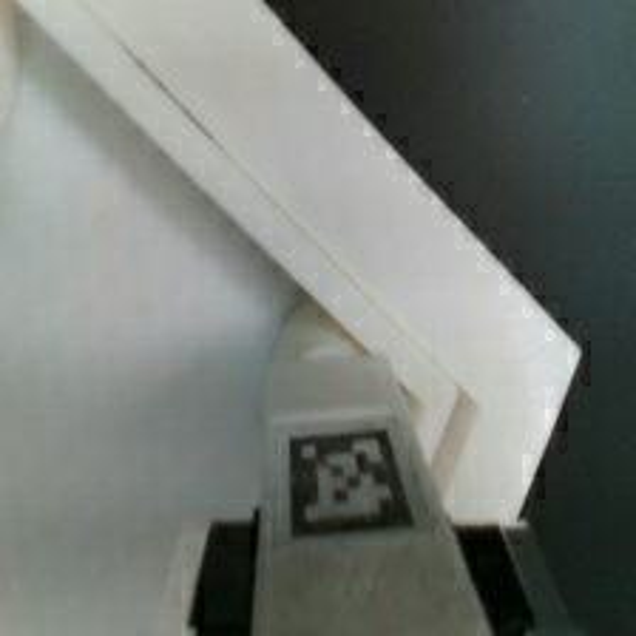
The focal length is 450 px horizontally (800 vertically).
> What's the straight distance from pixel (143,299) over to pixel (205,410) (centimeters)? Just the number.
2.7
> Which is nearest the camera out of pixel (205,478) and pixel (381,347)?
pixel (381,347)
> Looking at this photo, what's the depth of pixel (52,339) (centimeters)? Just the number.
13.6
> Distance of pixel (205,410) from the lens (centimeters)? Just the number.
14.2
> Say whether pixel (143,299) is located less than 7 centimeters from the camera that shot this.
no
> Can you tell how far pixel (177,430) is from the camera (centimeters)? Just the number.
14.2
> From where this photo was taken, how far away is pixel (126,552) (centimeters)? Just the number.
14.8
